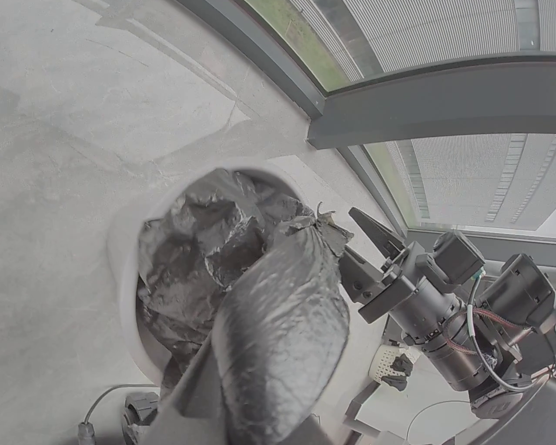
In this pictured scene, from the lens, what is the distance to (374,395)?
1598mm

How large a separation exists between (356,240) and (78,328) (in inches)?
40.06

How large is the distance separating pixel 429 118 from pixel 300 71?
34.9cm

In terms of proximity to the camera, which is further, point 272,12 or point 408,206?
point 408,206

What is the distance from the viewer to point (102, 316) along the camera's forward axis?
281 mm

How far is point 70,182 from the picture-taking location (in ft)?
0.763

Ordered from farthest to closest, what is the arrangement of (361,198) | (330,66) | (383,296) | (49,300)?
(361,198)
(330,66)
(49,300)
(383,296)

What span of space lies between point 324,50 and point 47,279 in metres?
0.774

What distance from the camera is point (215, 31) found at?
385 millimetres

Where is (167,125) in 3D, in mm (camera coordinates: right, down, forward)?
(-189, -172, 339)

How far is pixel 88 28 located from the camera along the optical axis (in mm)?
201

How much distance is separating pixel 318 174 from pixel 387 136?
240mm

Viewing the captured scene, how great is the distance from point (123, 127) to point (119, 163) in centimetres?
6.0

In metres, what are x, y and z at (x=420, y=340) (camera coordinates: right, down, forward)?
(0.127, 0.101, 0.172)

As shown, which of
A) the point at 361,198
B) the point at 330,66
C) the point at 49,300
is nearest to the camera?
the point at 49,300

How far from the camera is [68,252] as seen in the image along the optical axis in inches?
9.39

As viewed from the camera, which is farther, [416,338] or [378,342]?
[378,342]

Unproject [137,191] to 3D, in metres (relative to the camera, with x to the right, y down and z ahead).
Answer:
(-0.227, -0.050, 0.315)

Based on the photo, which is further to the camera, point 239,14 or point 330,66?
point 330,66

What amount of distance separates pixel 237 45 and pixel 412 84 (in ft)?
1.419

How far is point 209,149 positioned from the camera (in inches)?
16.14

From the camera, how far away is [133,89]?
284 mm

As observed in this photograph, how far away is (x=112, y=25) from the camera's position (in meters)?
0.229
